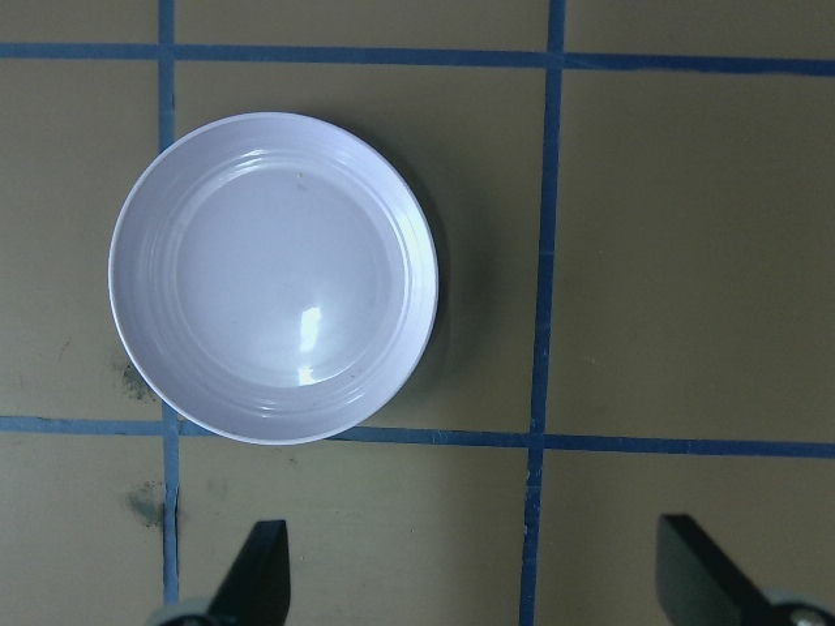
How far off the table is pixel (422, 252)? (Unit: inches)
0.7
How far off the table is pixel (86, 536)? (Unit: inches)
0.0
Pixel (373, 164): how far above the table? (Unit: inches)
0.8
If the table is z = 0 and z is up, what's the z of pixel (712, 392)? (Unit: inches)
0.0
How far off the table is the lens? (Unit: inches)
15.2
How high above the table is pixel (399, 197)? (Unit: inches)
0.7
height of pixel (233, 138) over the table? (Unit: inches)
0.7
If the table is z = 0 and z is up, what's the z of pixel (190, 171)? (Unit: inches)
0.6
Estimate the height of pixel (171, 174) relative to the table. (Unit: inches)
0.8
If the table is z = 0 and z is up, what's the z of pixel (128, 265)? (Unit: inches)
0.8
